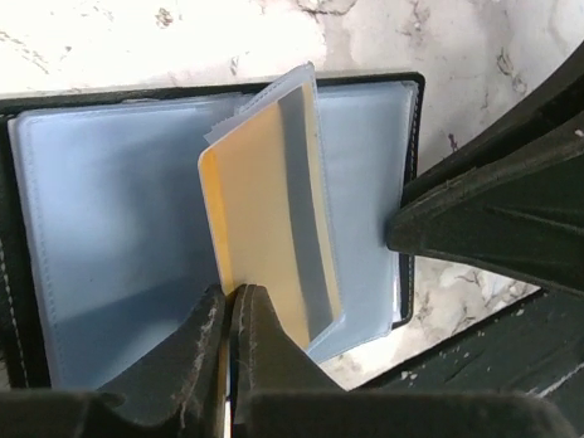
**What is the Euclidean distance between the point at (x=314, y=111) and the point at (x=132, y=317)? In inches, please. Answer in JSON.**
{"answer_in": 3.1}

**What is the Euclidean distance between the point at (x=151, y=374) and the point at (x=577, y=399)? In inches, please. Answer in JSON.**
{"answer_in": 14.1}

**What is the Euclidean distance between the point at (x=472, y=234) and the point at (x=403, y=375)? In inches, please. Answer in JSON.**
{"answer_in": 3.5}

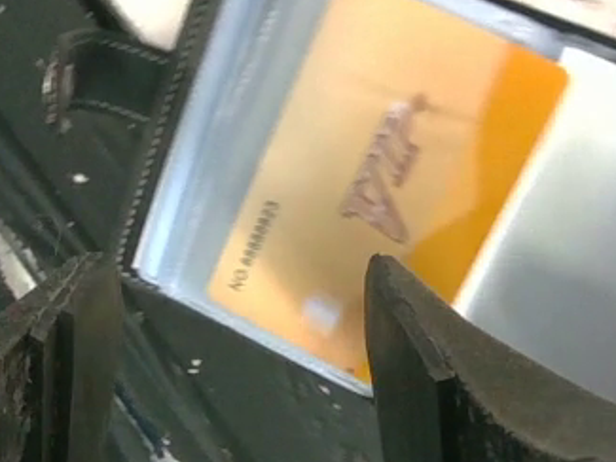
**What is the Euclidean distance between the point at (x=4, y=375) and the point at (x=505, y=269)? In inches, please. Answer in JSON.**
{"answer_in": 5.2}

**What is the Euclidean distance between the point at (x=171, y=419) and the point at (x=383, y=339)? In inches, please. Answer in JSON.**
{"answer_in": 4.8}

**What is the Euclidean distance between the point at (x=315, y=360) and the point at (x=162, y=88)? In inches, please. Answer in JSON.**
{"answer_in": 3.1}

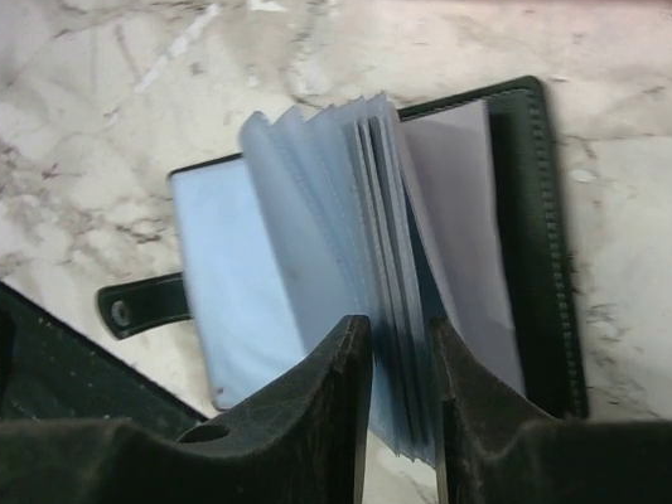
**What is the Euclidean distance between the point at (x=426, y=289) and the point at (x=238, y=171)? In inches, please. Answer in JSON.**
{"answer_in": 3.2}

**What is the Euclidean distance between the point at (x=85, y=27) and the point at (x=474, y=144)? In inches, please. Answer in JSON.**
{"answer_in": 7.8}

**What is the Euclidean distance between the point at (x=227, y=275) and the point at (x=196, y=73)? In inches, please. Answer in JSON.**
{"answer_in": 3.3}

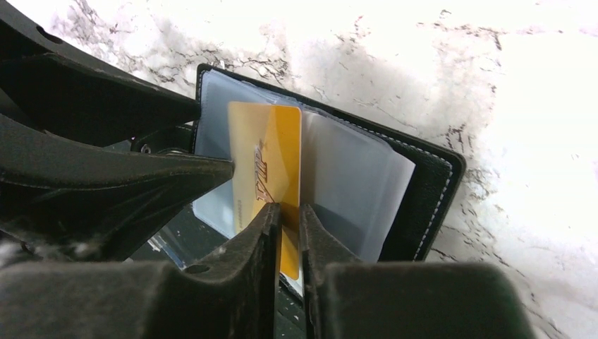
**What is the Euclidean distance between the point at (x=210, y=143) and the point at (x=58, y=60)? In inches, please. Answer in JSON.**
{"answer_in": 3.2}

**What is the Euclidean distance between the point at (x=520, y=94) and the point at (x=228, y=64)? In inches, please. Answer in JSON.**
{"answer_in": 5.6}

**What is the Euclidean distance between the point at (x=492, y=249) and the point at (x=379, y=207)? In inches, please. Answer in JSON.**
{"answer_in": 1.8}

